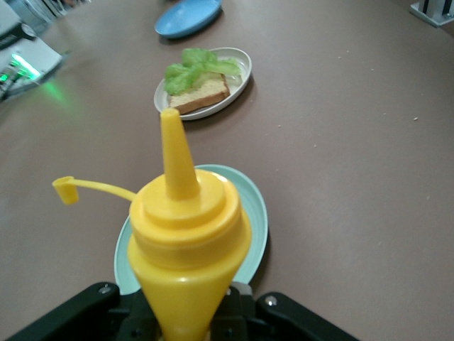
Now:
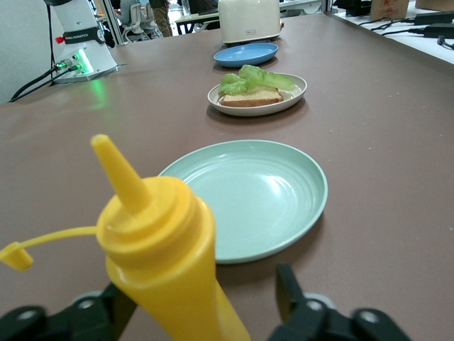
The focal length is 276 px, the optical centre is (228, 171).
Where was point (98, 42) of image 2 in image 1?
[29, 39]
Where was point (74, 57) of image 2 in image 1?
[11, 64]
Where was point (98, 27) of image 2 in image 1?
[21, 19]
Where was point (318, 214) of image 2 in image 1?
[258, 261]
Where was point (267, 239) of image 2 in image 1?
hidden
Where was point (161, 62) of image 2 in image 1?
[105, 42]
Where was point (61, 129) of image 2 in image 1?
[28, 166]
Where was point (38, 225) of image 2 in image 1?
[37, 292]
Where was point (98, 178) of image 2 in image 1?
[75, 227]
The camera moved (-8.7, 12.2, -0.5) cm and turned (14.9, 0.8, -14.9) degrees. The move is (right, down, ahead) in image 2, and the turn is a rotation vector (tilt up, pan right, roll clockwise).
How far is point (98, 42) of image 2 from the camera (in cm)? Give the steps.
Match in image 1: (29, 39)
Lens distortion: small
Corrected for the turn = (29, 39) rotated by (-14.9, -0.8, 14.9) degrees = (72, 76)
Parallax in y = 76 - 42 = 34 px
Pixels from centre = 76 - 171 = -95 px
Depth = (focal length * move down - pixels from centre * move ahead) / parallax = (276 * 12.2 - (-95) * (-0.5)) / 34 = (3367.2 - 47.5) / 34 = 3319.7 / 34 = 97.6 cm
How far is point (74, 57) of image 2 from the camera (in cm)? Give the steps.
Match in image 1: (11, 64)
Lens distortion: small
Corrected for the turn = (11, 64) rotated by (-14.9, -0.8, 14.9) degrees = (47, 92)
Parallax in y = 92 - 57 = 35 px
Pixels from centre = 92 - 171 = -79 px
Depth = (focal length * move down - pixels from centre * move ahead) / parallax = (276 * 12.2 - (-79) * (-0.5)) / 35 = (3367.2 - 39.5) / 35 = 3327.7 / 35 = 95.1 cm
